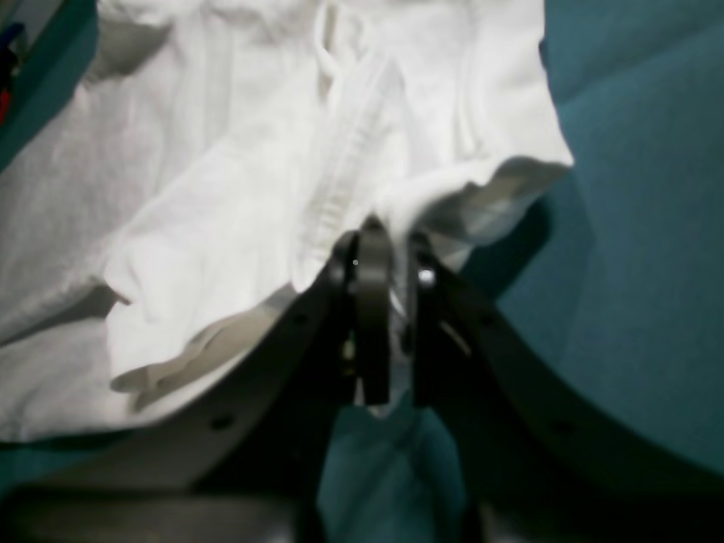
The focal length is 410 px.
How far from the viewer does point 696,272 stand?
0.104 m

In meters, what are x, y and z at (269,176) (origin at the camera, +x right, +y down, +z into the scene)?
(-0.042, -0.044, 0.197)

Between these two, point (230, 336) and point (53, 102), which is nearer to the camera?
point (230, 336)

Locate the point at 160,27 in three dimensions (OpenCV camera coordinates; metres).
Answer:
(-0.140, -0.171, 0.300)

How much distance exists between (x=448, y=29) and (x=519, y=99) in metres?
0.048

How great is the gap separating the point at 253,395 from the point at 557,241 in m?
0.106

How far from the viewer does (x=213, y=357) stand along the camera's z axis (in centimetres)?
18.5

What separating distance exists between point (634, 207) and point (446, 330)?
2.97 inches

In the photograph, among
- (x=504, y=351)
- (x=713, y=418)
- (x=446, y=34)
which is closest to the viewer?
(x=504, y=351)

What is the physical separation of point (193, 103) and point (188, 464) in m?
0.248

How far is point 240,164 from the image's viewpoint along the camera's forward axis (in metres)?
0.208

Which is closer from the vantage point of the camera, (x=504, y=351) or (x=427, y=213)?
(x=504, y=351)

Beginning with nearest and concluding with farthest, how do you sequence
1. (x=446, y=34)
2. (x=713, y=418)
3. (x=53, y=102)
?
(x=713, y=418), (x=446, y=34), (x=53, y=102)

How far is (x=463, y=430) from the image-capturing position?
0.083 m

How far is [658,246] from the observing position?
0.363ft

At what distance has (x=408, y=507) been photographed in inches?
5.62

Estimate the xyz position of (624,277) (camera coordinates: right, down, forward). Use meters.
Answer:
(0.076, 0.002, 0.114)

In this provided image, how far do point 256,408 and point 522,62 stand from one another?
128 mm

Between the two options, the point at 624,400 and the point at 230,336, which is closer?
the point at 624,400

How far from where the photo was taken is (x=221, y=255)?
19.6cm

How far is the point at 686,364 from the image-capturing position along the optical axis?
0.102 metres

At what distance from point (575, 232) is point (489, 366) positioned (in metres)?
0.079

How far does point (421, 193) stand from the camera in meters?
0.106
